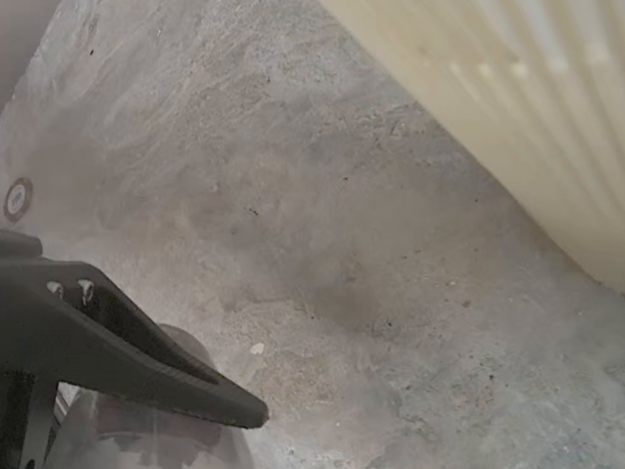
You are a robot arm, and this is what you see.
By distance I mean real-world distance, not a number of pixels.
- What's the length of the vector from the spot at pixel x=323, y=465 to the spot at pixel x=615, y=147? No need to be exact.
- Approximately 9 in.
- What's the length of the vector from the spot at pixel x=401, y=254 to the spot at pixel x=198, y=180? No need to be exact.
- Approximately 7 in.
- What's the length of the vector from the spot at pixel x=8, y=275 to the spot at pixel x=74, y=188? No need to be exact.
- Approximately 16 in.
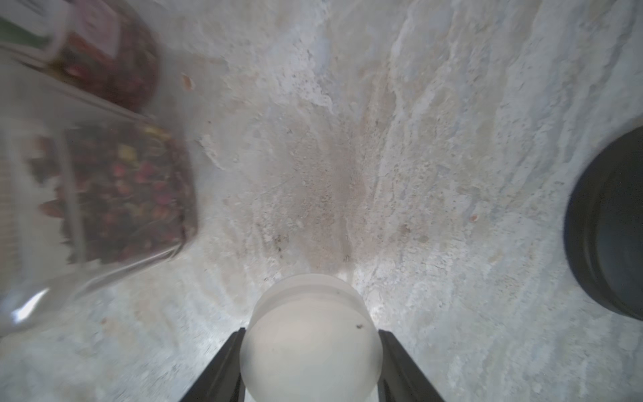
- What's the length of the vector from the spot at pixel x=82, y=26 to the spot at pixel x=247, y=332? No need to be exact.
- Approximately 6 in.
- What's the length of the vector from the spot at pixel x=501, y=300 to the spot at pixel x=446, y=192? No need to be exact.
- Approximately 3 in.
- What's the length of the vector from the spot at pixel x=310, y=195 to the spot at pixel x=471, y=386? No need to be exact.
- Approximately 7 in.
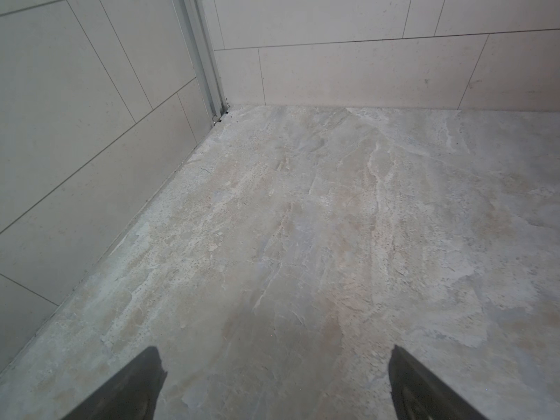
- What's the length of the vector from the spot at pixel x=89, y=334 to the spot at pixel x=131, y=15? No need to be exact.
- Approximately 12 in.
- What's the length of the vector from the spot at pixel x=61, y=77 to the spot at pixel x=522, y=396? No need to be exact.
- Approximately 16 in.
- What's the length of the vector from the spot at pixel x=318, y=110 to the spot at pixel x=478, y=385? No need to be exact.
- Approximately 14 in.
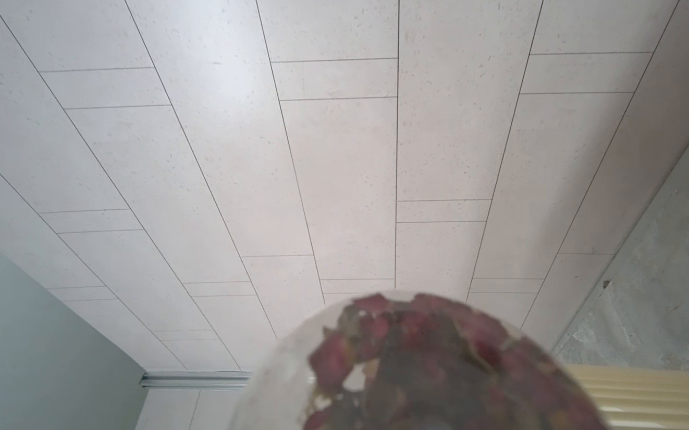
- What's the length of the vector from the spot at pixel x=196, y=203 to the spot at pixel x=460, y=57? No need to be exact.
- Approximately 15 in.
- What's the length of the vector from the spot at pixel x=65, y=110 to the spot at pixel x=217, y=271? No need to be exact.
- Approximately 11 in.
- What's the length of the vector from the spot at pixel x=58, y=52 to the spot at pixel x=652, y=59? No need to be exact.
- Approximately 23 in.
